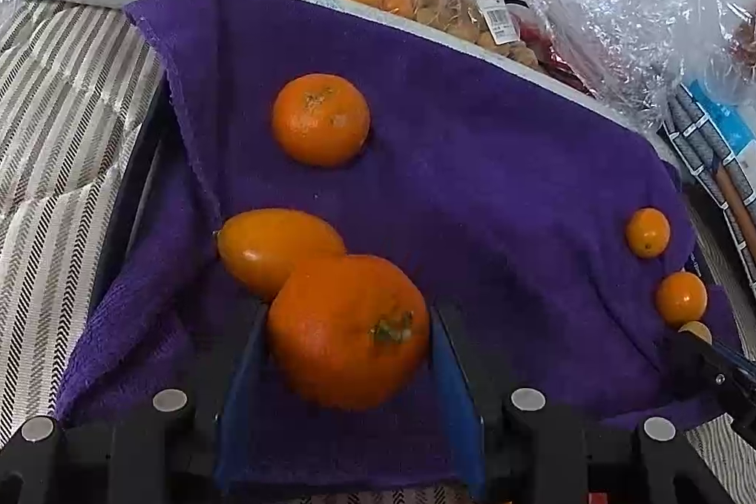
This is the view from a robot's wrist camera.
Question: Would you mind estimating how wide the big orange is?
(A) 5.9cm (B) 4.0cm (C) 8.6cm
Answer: (B) 4.0cm

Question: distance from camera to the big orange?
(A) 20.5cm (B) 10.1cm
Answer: (B) 10.1cm

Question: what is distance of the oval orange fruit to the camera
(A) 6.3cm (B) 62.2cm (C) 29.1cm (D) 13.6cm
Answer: (D) 13.6cm

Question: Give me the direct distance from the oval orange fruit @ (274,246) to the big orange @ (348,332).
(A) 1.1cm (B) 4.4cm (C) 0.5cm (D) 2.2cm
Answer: (B) 4.4cm

